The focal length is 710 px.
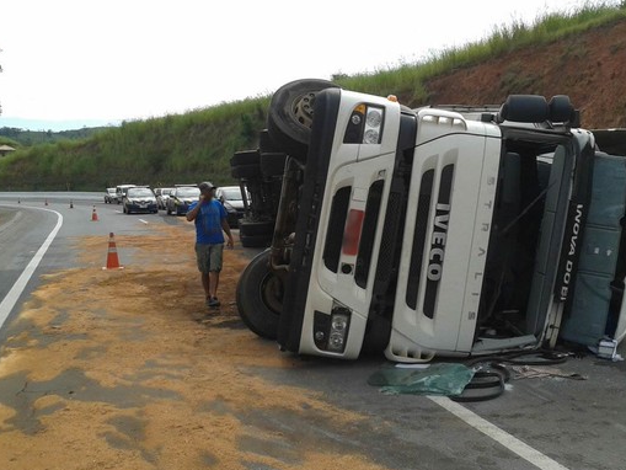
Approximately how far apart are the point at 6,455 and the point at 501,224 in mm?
4597

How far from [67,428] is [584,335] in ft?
13.9

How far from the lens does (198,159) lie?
63.2 meters

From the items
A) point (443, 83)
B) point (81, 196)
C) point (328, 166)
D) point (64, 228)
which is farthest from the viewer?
point (81, 196)

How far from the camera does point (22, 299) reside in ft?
31.0

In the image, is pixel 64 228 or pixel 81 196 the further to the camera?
pixel 81 196

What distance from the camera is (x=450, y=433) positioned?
14.5 feet

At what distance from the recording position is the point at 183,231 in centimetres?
2190

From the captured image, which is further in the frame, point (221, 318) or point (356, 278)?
point (221, 318)

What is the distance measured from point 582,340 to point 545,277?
654 millimetres

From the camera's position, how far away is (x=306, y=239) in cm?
549

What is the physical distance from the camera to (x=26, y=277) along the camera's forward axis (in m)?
11.6

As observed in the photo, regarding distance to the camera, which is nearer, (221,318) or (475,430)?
(475,430)

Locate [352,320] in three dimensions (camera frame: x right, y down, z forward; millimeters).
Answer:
(310, 672, 5553)

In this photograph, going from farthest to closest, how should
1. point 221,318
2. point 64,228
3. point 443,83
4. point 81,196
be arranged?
point 81,196, point 443,83, point 64,228, point 221,318

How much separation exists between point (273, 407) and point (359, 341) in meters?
1.02

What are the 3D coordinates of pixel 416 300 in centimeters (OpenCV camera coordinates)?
(82, 52, 561)

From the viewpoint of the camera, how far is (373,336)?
5692 millimetres

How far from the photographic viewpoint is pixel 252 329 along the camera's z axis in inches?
267

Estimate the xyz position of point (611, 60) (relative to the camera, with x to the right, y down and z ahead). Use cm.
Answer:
(1113, -648, 2618)

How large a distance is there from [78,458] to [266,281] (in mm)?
2880

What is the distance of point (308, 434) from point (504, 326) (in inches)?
112

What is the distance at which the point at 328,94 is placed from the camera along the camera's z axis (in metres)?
5.45
